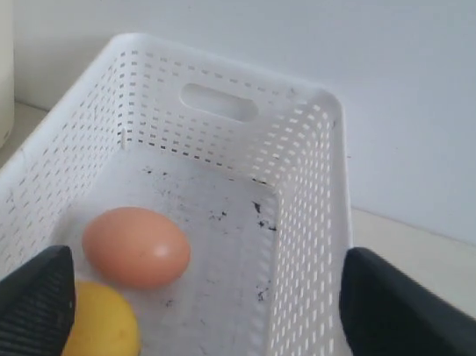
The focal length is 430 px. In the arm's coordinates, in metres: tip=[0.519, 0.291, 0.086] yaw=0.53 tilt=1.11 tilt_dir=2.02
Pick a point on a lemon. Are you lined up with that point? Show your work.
Lemon: pixel (101, 350)
Going straight down, the gripper lands: below the image
Gap right in the image ≈ -0.028 m
Gap up in the image ≈ 0.002 m
Image right, in the arm's axes = (cos(yaw), sin(yaw)) = (cos(0.53), sin(0.53)) = (0.863, 0.506)
Image up, in the arm's axes = (-sin(yaw), cos(yaw)) = (-0.506, 0.863)
Move = gap right × image right + gap up × image up = -0.028 × (0.863, 0.506) + 0.002 × (-0.506, 0.863) = (-0.025, -0.012) m
Goal = tip + move = (0.519, 0.291) + (-0.025, -0.012) = (0.494, 0.279) m
Length of the move = √((-0.025)² + (-0.012)²) = 0.028 m
Lined up (within 0.02 m)? 0.028 ≥ 0.02, so no
